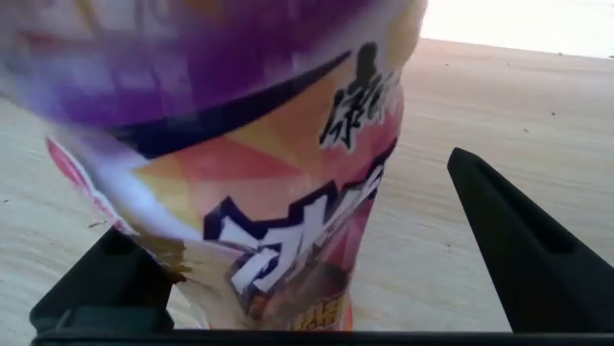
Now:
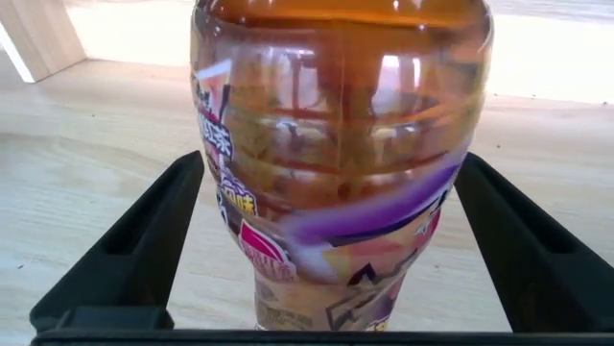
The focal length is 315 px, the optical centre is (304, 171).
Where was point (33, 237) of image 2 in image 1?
[23, 173]
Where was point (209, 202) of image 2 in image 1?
hidden
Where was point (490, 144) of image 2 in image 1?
[537, 112]
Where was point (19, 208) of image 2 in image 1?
[17, 144]
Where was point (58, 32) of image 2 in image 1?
out of view
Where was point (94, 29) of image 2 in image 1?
out of view
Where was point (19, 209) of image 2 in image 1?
[17, 145]
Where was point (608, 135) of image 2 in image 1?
out of view
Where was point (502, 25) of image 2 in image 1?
out of view
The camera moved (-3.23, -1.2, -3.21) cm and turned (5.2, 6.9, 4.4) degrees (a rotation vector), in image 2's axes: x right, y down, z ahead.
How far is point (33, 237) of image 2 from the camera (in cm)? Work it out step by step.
In image 1: (23, 173)
Lens distortion: small
Without the rotation = (23, 173) rotated by (-5.2, -6.9, -4.4) degrees = (-54, 230)
Parallax in x = -54 - 33 = -87 px
Pixels from centre = -54 - 304 = -358 px
Depth = (focal length × move right - pixels from centre × move ahead) / parallax = (315 × (-3.23) - (-358) × (-3.21)) / (-87) = (-1017.45 - 1149.18) / (-87) = -2166.63 / (-87) = 24.9 cm
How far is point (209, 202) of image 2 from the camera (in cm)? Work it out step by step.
In image 1: hidden, so can't triangulate
Depth ≈ 27.6 cm
